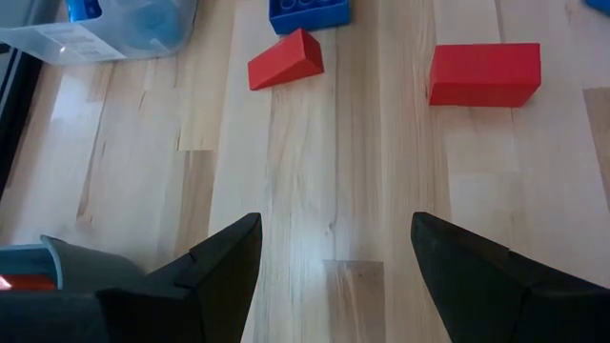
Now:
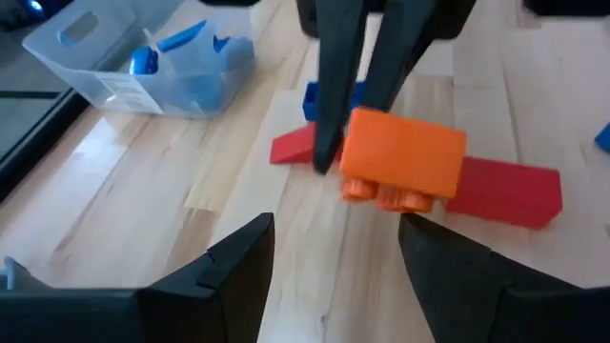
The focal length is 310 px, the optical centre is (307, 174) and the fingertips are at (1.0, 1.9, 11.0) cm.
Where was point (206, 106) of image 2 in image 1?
[167, 40]
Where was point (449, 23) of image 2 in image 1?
out of view
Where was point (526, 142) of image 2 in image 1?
[508, 21]
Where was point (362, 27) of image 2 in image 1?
out of view
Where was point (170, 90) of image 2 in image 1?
[123, 31]
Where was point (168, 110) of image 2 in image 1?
[129, 54]
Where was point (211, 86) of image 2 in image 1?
[165, 16]
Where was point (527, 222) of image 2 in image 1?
[507, 103]
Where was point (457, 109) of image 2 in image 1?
out of view
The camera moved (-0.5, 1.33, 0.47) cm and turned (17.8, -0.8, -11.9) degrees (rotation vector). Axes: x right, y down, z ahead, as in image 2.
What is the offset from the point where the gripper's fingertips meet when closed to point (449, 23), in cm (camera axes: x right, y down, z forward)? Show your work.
Same point in image 1: out of view, so can't triangulate
Estimated depth ≈ 12.4 cm
Right of the camera = (x - centre x) * depth / focal length = (449 - 307) * 12.4 / 310 = 5.7 cm
Down from the camera = (y - centre y) * depth / focal length = (23 - 174) * 12.4 / 310 = -6.0 cm
From the fingertips = (right, down, depth) - fingertips = (5.7, -6.0, 12.4) - (1.0, 1.9, 11.0) = (4.7, -7.9, 1.4) cm
Would the fingertips close on that exact spot? no
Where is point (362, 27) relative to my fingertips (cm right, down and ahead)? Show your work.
Same point in image 1: out of view, so can't triangulate
Estimated depth ≈ 10.0 cm
Right of the camera = (x - centre x) * depth / focal length = (362 - 307) * 10.0 / 310 = 1.8 cm
Down from the camera = (y - centre y) * depth / focal length = (27 - 174) * 10.0 / 310 = -4.7 cm
From the fingertips = (right, down, depth) - fingertips = (1.8, -4.7, 10.0) - (1.0, 1.9, 11.0) = (0.8, -6.6, -1.0) cm
Would the fingertips close on that exact spot? no
